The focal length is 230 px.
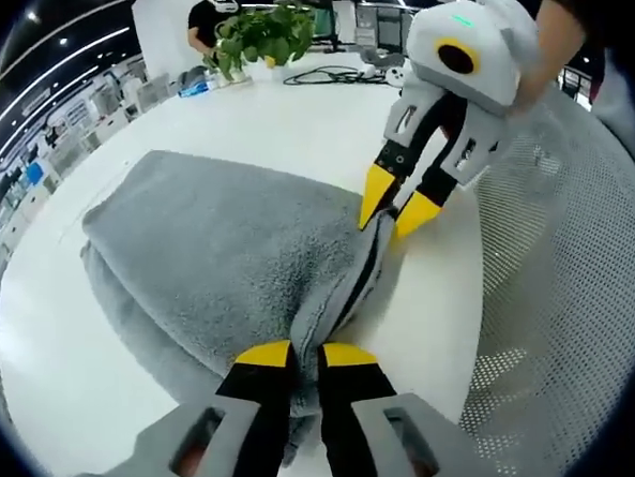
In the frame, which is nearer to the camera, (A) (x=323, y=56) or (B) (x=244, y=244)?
(B) (x=244, y=244)

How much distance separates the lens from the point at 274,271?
143 mm

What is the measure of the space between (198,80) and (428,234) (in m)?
0.933

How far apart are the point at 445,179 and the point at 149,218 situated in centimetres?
26.2

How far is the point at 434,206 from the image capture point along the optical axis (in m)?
0.139

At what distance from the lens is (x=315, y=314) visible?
0.118m

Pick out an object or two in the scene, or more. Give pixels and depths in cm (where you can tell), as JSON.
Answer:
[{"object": "potted plant", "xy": [262, 34]}, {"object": "person", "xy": [209, 21]}, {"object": "grey towel", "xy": [223, 252], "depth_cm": 15.4}, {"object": "white table", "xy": [303, 118], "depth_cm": 33.2}]

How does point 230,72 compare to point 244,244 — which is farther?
point 230,72

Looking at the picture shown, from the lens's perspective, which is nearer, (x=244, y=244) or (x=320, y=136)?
(x=244, y=244)

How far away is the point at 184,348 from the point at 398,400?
0.403ft

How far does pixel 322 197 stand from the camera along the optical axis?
191mm

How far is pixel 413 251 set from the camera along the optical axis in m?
0.162

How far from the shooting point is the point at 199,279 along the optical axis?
13.9cm

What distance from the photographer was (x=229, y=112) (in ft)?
1.327

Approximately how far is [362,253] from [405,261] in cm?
3.6

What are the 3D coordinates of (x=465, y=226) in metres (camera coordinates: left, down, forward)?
(-0.134, -0.011, 0.174)

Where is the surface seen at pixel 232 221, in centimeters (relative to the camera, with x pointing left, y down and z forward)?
(6.8, -1.4, 17.3)

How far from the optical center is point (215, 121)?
373 mm
